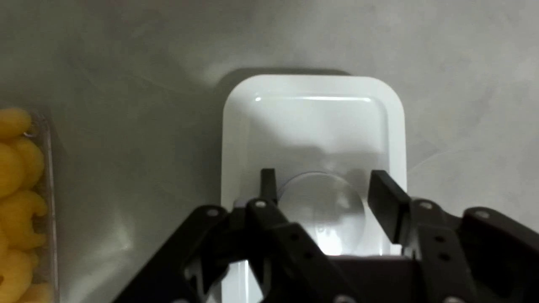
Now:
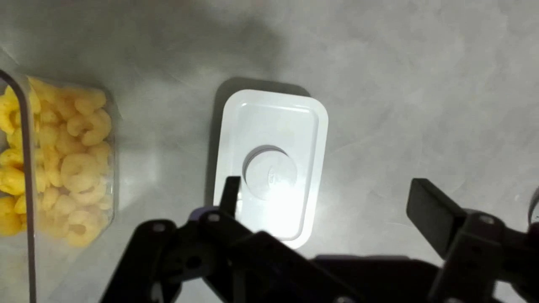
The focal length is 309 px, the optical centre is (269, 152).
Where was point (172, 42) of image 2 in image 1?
[138, 26]
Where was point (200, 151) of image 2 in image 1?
[195, 192]
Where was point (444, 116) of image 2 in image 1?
out of view
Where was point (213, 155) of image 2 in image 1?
[216, 196]
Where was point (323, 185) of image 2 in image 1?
hidden
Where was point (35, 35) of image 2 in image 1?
out of view
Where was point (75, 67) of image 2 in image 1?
out of view
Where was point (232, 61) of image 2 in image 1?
[232, 44]
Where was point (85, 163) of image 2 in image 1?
out of view
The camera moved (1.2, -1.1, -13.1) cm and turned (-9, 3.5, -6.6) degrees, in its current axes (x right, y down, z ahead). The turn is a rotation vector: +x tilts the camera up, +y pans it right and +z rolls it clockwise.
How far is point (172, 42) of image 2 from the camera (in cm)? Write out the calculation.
Match in image 1: (138, 26)
Lens distortion: small
Corrected for the turn = (138, 26) rotated by (9, -3.5, 6.6) degrees = (123, -57)
Shift in y = -57 − 42 = -99 px
Pixels from centre = -57 − 152 = -209 px
Depth = (focal length × move down − pixels from centre × move ahead) / shift = (309 × (-1.1) − (-209) × (-13.1)) / (-99) = (-339.9 − 2737.9) / (-99) = -3077.8 / (-99) = 31.1 cm
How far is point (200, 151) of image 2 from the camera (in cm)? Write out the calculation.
Match in image 1: (195, 192)
Lens distortion: small
Corrected for the turn = (195, 192) rotated by (9, -3.5, 6.6) degrees = (174, 134)
Shift in x = 174 − 200 = -26 px
Pixels from centre = 174 − 269 = -95 px
Depth = (focal length × move right − pixels from centre × move ahead) / shift = (309 × 1.2 − (-95) × (-13.1)) / (-26) = (370.8 − 1244.5) / (-26) = -873.7 / (-26) = 33.6 cm
